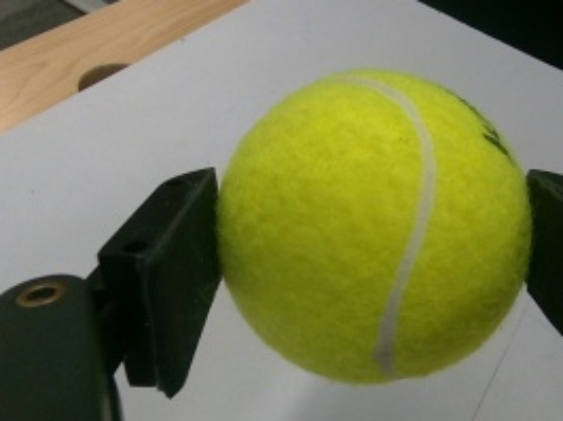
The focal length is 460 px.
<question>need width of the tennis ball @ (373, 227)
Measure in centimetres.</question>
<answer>5.5 centimetres</answer>
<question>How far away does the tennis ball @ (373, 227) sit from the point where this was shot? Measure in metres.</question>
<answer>0.066 metres</answer>
